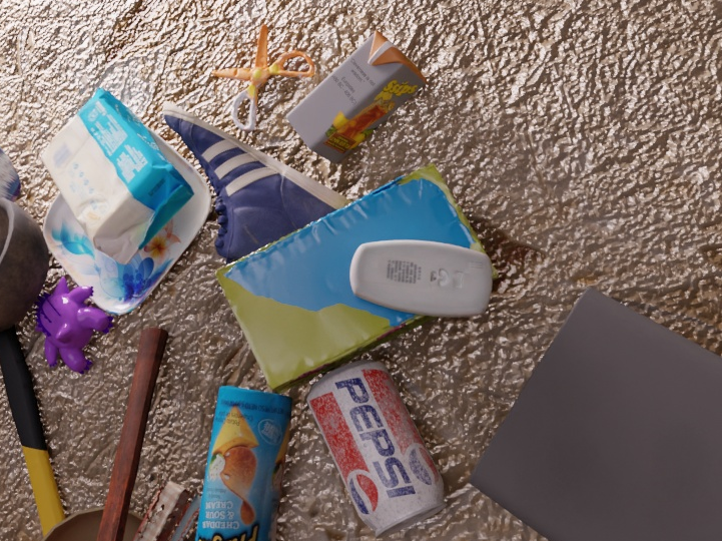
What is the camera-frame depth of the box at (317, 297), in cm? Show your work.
Opposite edges: (244, 333), (467, 219)
True size across the line of sight ≈ 22.3 cm
Size in the image = √((467 - 244)² + (333 - 219)²) = 250 px
Focal length ≈ 920 px
Distance = focal length × true size / size in the image = 920 × 22.3 / 250 = 82.1 cm
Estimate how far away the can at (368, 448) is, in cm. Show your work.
Opposite edges: (341, 367), (410, 521)
True size across the line of sight ≈ 14.7 cm
Size in the image = √((410 - 341)² + (521 - 367)²) = 169 px
Distance = focal length × true size / size in the image = 920 × 14.7 / 169 = 80.0 cm
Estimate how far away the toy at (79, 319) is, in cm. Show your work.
Opposite edges: (65, 277), (66, 365)
True size across the line of sight ≈ 9.7 cm
Size in the image = √((66 - 65)² + (365 - 277)²) = 88 px
Distance = focal length × true size / size in the image = 920 × 9.7 / 88 = 101.4 cm
